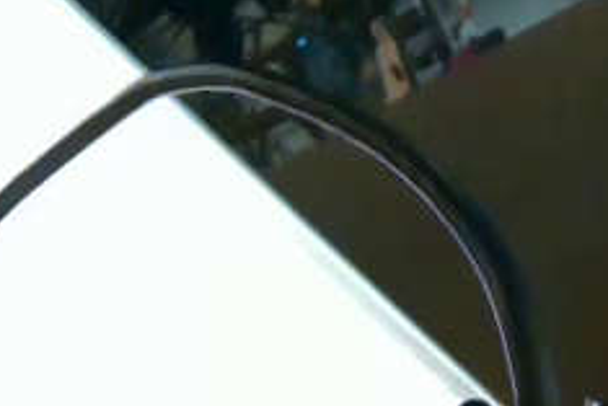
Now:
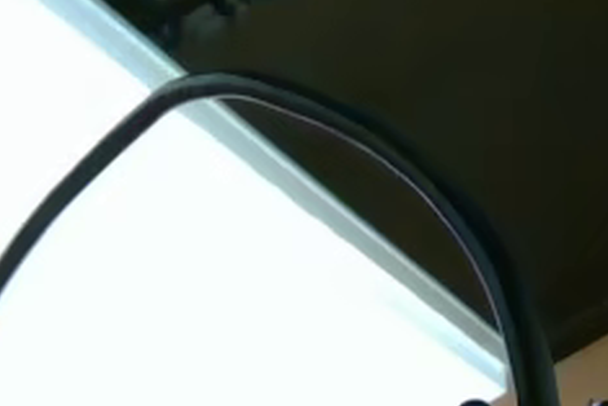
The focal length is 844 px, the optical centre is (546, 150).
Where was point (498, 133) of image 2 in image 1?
[570, 257]
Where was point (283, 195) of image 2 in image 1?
[373, 324]
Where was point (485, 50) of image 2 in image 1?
[559, 174]
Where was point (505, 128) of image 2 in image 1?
[578, 252]
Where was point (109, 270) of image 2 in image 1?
[206, 391]
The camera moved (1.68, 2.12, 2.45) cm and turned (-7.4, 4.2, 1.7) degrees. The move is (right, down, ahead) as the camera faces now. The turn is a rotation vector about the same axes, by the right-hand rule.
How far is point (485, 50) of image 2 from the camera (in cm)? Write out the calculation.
Same point in image 1: (559, 174)
Lens distortion: small
Corrected for the turn = (559, 174) rotated by (7.4, -4.2, -1.7) degrees = (496, 65)
Parallax in y = 65 - 50 = 15 px
Pixels from centre = 65 - 150 = -85 px
Depth = (focal length * move down - pixels from centre * move ahead) / parallax = (844 * 2.12 - (-85) * 2.45) / 15 = (1789.28 - (-208.25)) / 15 = 1997.53 / 15 = 133.2 cm
